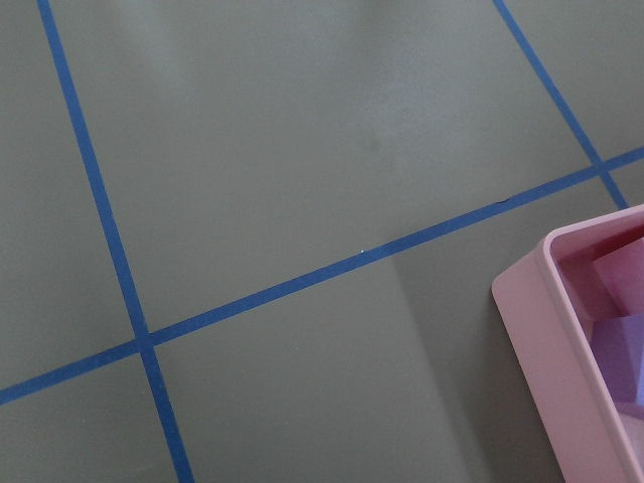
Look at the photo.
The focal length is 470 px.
Q: Tell me how far into the scene pixel 511,191 sits, measured from the camera. Use cm. Digits only.
A: 39.2
Q: In three-dimensional space, how far apart are pixel 494,252 and pixel 449,144? Use cm. Digits only.
A: 9.9
Q: How far do you reckon pixel 577,303 is from pixel 558,45? Use cm. Digits only.
A: 24.2
Q: Give the depth of pixel 577,303 relative to the camera. Use cm. Digits only.
A: 36.4
